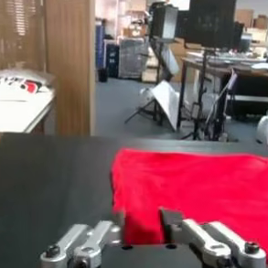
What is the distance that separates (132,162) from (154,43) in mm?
3405

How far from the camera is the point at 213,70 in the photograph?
2.272 meters

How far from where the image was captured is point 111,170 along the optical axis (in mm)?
425

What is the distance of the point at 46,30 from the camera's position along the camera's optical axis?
1.248m

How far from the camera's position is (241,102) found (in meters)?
3.928

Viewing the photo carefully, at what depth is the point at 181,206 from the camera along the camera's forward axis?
1.134ft

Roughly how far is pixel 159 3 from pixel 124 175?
3.004 metres

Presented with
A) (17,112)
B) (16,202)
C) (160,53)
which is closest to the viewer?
(16,202)

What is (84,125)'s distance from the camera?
1023mm

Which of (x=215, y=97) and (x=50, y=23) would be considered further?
(x=215, y=97)

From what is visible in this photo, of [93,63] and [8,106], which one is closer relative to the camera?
[8,106]

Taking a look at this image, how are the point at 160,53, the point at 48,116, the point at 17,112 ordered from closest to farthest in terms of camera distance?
1. the point at 17,112
2. the point at 48,116
3. the point at 160,53

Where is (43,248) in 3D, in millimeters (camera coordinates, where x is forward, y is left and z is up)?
(271, 83, -105)

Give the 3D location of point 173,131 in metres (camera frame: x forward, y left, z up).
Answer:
(3.217, -0.416, 0.027)

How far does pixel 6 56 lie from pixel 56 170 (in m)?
0.984

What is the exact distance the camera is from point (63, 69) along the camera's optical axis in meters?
1.114

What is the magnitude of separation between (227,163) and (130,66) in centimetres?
579.2

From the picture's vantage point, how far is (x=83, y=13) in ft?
2.987

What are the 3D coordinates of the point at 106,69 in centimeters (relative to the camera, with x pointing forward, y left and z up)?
(635.2, 57.8, 135.2)

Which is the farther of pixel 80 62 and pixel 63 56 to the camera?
pixel 63 56

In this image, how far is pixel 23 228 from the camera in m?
0.296

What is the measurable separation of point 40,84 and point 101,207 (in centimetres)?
68.9

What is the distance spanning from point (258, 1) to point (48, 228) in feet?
23.272
